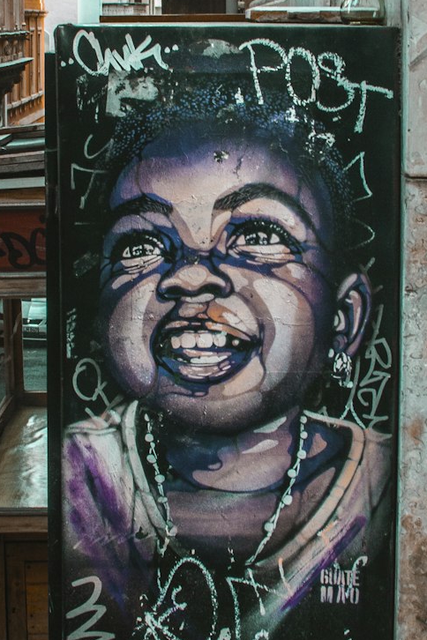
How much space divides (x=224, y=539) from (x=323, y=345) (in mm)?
620

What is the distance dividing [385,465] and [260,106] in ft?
3.43

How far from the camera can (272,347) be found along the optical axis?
350cm

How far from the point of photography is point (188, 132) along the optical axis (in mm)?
3408

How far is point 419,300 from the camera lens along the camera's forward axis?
3308mm

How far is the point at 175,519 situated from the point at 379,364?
2.37 ft

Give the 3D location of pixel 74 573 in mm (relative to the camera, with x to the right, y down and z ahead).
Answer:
(-398, 721, 3659)

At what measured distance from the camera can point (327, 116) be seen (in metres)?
3.38

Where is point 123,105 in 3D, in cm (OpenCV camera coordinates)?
(-25, -59, 341)

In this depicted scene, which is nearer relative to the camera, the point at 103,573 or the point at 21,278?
the point at 103,573

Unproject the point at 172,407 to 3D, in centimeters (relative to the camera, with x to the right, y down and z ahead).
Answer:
(-11, 24, 353)

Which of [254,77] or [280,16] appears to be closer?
[254,77]

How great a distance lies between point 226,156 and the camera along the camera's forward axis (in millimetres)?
3412

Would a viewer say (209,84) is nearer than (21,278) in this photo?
Yes

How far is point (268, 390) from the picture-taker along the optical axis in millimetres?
3510

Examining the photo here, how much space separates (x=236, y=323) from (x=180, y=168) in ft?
1.49

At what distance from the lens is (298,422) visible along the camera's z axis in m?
3.53

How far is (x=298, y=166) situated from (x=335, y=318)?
0.43 metres

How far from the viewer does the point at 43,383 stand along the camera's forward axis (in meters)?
12.7

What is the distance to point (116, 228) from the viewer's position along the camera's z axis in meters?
3.46

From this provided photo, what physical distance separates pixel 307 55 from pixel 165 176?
1.68ft
